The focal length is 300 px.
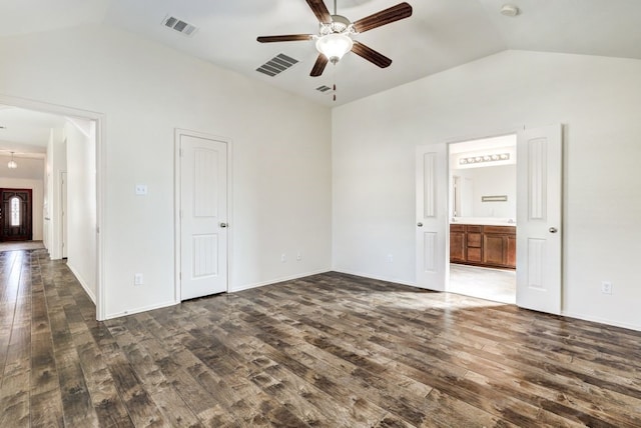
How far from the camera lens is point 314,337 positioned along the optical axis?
281cm

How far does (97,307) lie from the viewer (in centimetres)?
324

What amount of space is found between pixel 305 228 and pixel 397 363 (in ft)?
10.9

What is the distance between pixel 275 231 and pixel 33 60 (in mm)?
3388

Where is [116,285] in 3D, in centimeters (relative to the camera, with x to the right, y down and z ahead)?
(-229, 80, 334)

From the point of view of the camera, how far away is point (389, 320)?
3.23 m

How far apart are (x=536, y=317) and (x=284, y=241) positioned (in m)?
3.54

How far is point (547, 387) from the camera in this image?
2.01 metres

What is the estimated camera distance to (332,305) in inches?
147

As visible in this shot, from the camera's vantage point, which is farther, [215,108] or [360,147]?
[360,147]

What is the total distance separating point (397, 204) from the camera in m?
4.86

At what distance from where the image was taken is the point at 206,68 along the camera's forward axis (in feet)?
13.3

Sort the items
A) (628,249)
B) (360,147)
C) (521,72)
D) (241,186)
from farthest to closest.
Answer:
1. (360,147)
2. (241,186)
3. (521,72)
4. (628,249)

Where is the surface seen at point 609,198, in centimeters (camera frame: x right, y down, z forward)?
(300, -16, 308)

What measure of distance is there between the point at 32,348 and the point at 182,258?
1576 millimetres

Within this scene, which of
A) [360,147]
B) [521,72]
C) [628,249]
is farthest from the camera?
[360,147]

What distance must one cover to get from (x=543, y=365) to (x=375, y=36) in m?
3.52

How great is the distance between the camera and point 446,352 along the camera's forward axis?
250 cm

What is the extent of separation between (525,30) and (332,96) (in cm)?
290

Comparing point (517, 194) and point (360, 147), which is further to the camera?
point (360, 147)

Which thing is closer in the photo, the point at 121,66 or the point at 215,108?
the point at 121,66

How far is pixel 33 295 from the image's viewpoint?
4.19m

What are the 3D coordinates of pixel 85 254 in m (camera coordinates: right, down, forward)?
(-3.62, 0.62, 4.58)
